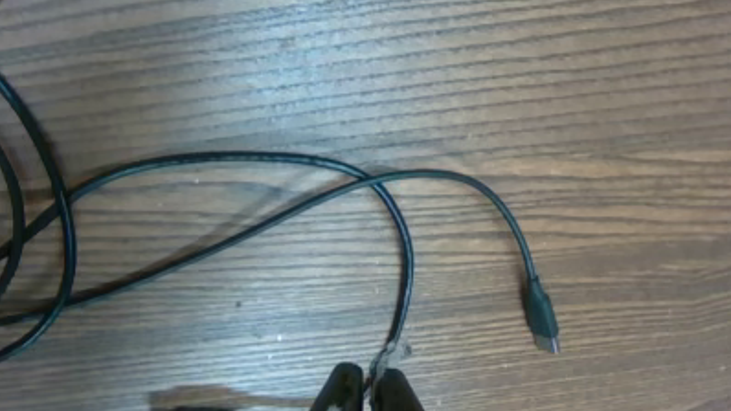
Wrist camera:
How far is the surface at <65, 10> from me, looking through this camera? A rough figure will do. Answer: That's 0.25 metres.
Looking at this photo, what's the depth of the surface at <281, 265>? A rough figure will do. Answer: 0.29 metres, roughly.
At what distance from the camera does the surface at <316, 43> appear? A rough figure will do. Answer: Close to 0.28 metres.
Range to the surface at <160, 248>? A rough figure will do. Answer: Estimated at 0.28 metres.
